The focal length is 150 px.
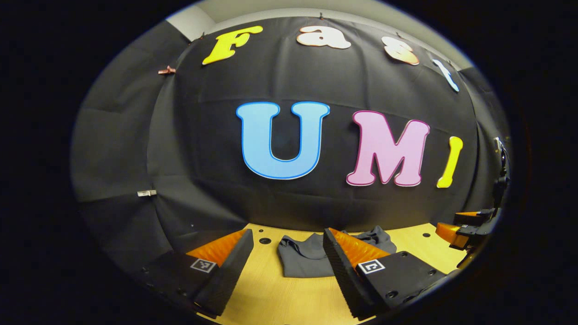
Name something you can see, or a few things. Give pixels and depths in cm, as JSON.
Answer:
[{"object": "grey garment", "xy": [302, 257], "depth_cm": 43.6}]

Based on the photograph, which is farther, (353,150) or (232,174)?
(232,174)

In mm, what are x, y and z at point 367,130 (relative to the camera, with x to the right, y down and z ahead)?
(267, -127, 443)

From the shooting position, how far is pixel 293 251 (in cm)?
47.1

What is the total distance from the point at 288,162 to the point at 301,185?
11.2 centimetres

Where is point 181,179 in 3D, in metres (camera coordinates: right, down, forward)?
(-0.526, 0.088, 0.577)

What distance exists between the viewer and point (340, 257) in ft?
0.276

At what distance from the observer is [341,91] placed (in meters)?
0.429

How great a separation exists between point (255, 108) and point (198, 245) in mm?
793

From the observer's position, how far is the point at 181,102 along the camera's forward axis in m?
0.553

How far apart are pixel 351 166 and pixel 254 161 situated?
358mm

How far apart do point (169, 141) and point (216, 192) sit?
1.245 ft

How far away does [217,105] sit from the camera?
53.6 cm

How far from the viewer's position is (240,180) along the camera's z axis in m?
0.592

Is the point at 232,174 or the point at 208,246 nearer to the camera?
the point at 208,246

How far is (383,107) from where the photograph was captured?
1.325 ft

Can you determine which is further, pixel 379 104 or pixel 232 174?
pixel 232 174

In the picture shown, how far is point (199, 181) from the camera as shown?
0.630 meters
